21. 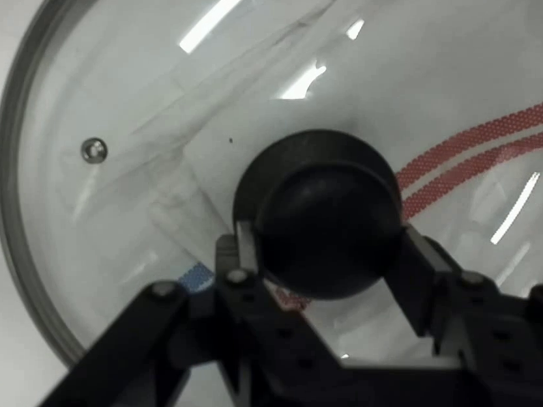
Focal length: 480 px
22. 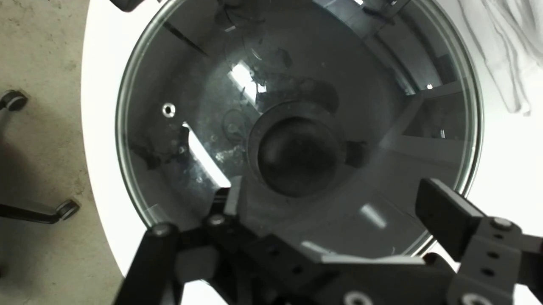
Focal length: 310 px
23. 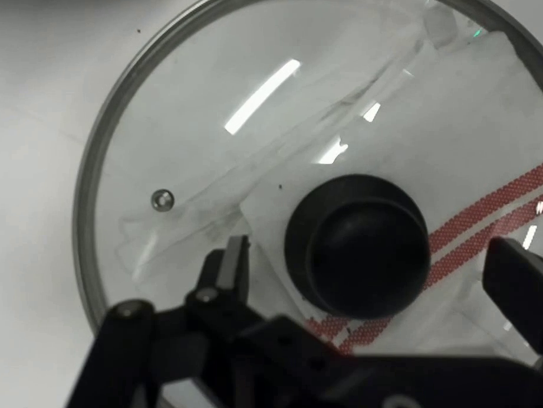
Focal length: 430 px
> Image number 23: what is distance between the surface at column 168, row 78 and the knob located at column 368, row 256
4.9 inches
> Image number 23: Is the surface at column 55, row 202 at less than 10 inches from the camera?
yes
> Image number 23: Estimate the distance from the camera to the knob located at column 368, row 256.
6.7 inches
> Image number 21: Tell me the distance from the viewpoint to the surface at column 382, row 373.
3.8 inches
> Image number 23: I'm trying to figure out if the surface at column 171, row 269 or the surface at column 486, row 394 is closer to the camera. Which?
the surface at column 486, row 394
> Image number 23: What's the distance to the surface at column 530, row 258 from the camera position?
5.4 inches
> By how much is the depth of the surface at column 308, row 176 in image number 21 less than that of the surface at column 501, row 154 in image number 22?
6.7 inches
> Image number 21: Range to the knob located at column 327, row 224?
6.2 inches
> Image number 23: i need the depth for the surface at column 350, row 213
6.7 inches
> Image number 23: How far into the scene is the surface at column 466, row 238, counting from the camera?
8.0 inches
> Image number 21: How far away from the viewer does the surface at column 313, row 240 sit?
6.2 inches
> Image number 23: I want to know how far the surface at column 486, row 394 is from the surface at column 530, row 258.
2.8 inches
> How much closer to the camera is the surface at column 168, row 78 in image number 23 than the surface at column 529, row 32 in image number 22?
3.2 inches
